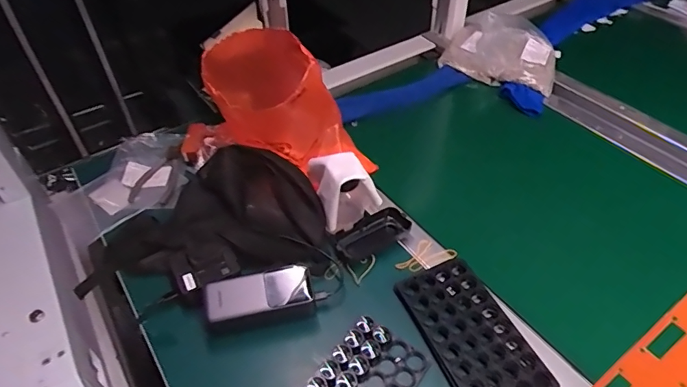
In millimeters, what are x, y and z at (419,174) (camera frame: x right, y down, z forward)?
(213, -52, 1323)

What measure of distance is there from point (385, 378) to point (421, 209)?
0.871 metres

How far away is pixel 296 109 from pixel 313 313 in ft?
0.858

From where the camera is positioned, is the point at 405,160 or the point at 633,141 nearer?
the point at 633,141

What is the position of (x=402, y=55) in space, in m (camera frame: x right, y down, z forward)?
(0.133, -0.309, 1.063)

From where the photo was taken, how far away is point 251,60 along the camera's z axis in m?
0.714

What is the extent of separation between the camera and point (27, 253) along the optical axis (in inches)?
27.10

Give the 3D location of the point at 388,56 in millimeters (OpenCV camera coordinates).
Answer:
(100, -305, 1059)

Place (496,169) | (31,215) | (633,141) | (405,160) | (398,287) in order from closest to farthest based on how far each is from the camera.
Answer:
(398,287) < (31,215) < (633,141) < (496,169) < (405,160)

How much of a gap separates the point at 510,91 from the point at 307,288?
567 millimetres

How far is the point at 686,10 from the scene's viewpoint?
3.635 ft

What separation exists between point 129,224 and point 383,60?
64.0cm

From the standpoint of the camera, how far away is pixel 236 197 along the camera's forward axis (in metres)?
0.681

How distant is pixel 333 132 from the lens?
727 mm

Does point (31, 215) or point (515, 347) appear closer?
point (515, 347)

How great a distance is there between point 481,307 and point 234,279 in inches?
12.11

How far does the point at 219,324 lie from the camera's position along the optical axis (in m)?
0.558

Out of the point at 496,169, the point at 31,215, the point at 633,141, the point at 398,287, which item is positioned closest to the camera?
the point at 398,287

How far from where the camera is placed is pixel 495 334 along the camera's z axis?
564mm

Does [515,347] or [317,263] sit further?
[317,263]

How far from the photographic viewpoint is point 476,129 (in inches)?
42.01

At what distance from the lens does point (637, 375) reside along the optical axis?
389 mm

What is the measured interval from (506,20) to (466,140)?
284 millimetres
